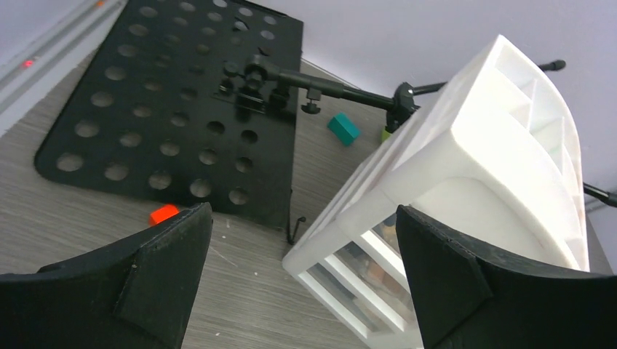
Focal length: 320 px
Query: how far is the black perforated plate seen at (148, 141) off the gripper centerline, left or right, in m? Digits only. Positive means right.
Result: -0.179
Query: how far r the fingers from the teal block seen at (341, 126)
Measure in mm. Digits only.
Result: 384
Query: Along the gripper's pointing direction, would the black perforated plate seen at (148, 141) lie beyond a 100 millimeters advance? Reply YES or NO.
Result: YES.
